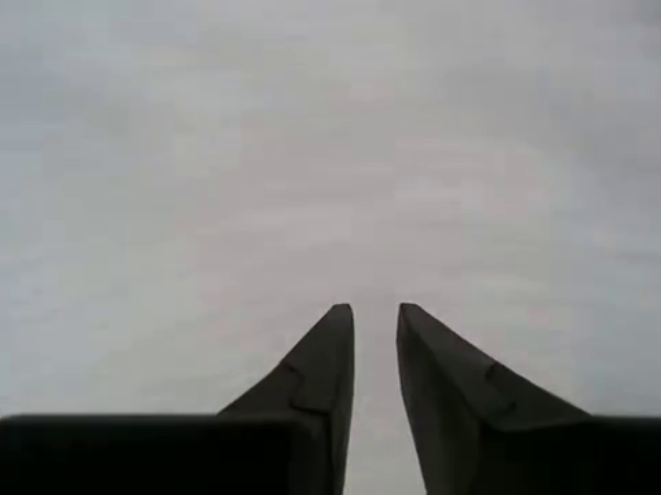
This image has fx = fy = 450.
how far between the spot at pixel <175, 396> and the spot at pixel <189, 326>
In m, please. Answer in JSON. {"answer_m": 0.042}
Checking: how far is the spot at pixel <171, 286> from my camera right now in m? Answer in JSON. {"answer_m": 0.235}
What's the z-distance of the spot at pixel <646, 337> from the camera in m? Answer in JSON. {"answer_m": 0.224}
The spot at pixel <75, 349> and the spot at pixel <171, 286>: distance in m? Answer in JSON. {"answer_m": 0.068}
